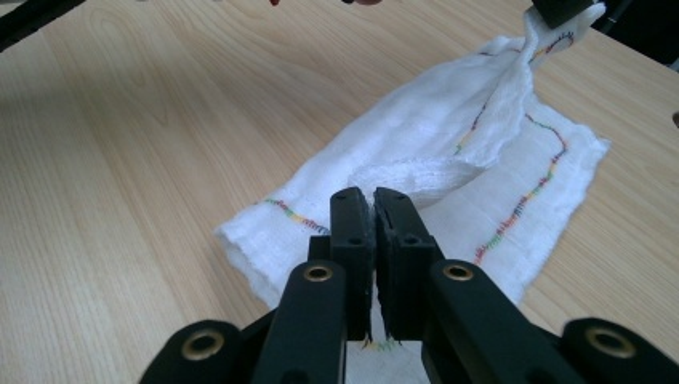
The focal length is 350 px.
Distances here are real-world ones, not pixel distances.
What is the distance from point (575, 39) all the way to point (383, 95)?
5.23 inches

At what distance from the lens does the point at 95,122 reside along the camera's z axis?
23.2 centimetres

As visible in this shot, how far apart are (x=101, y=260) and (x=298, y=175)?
11.3 centimetres

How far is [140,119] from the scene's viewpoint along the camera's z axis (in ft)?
0.782

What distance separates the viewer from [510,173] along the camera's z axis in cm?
24.8

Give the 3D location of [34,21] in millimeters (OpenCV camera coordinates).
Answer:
(-173, -97, 197)

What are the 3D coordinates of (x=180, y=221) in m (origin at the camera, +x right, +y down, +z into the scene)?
(-0.089, 0.017, 0.196)

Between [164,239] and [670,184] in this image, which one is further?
[670,184]

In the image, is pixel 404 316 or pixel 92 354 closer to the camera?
pixel 404 316

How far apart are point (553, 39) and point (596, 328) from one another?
0.695 feet

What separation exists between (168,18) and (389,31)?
0.693 ft

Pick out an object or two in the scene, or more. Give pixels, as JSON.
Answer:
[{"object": "towel", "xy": [417, 136]}]

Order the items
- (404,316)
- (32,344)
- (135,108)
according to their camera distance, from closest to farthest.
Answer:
1. (404,316)
2. (32,344)
3. (135,108)

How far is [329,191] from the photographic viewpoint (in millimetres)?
205

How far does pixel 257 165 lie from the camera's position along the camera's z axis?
0.227m

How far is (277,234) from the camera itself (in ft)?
0.609

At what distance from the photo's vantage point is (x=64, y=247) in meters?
0.178

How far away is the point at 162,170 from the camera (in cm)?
21.5
